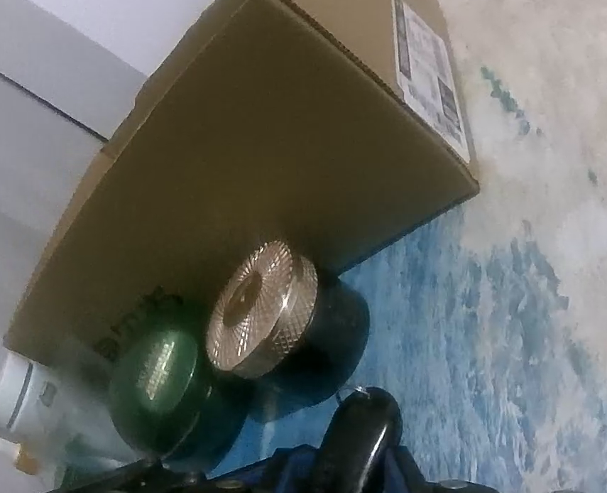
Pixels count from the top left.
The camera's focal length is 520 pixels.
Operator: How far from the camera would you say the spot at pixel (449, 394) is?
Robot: 162 millimeters
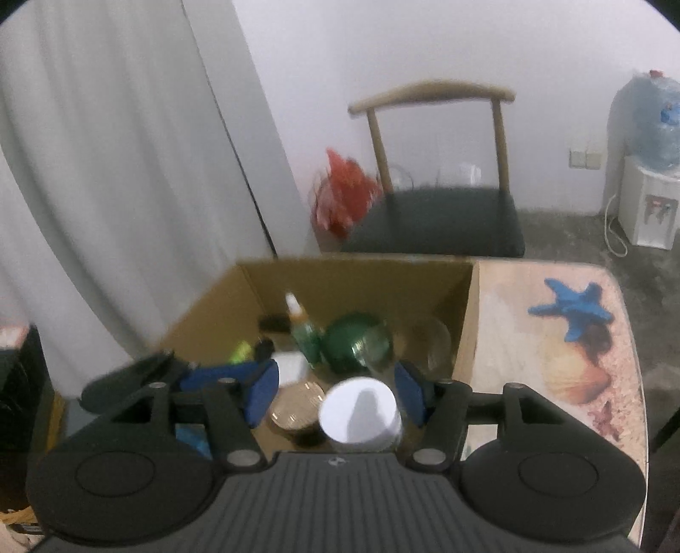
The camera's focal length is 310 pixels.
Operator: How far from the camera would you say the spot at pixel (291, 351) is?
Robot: 409 millimeters
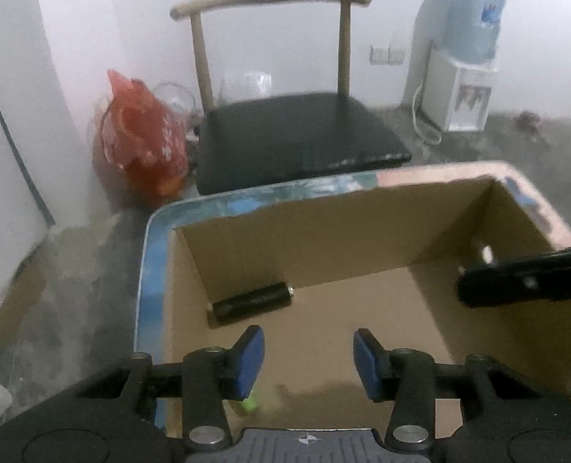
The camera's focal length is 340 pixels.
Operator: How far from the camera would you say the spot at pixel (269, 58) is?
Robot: 1390 millimeters
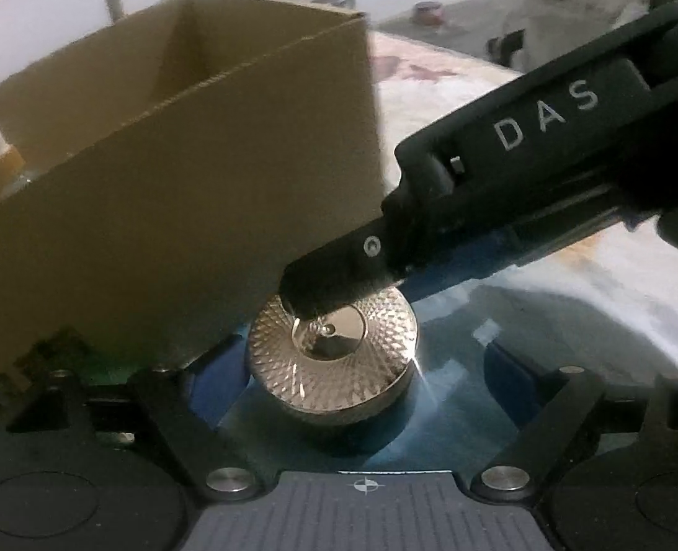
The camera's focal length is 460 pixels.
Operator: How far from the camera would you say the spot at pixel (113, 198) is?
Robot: 149 millimeters
